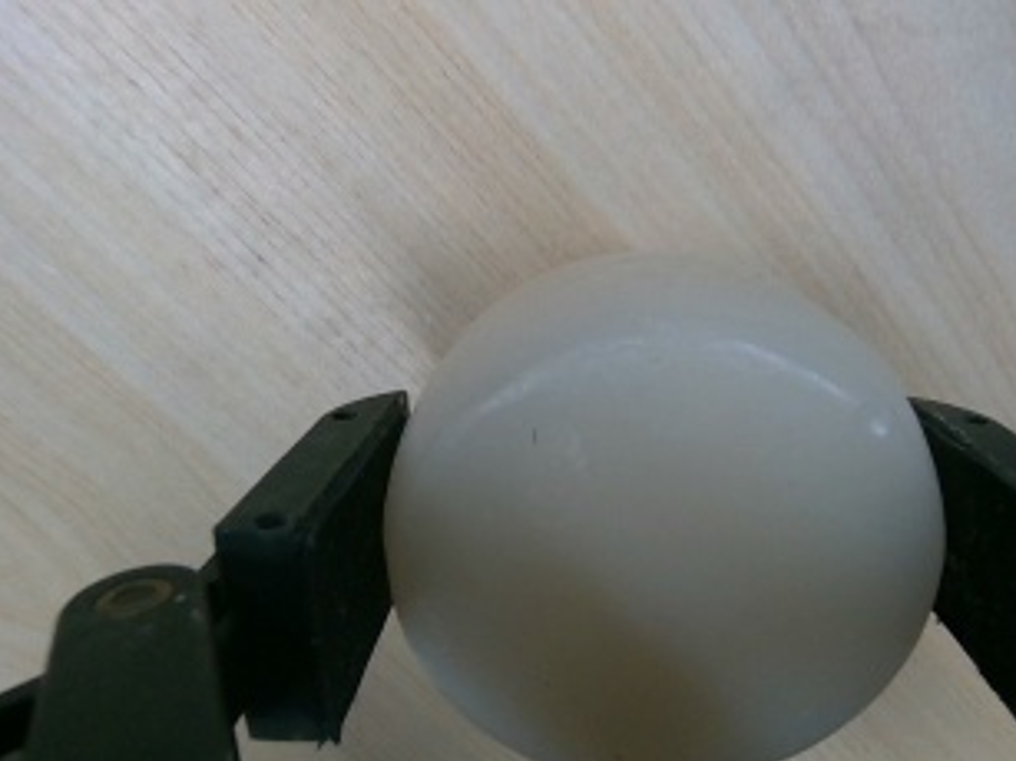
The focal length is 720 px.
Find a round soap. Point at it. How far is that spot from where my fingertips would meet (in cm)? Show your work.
Where the fingertips would meet: at (644, 438), depth ≈ 11.2 cm
Round soap: at (663, 521), depth ≈ 7.6 cm
Forward = object depth − fingertip depth = 7.6 − 11.2 = -3.6 cm
Right of the fingertips ≈ -0.1 cm
Down from the fingertips ≈ 0.7 cm
Straight-line distance = √(forward² + right² + down²) = √((-3.6)² + (-0.1)² + 0.7²) = 3.7 cm
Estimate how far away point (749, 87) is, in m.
0.114
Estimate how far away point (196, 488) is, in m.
0.136
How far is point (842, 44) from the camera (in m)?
0.112
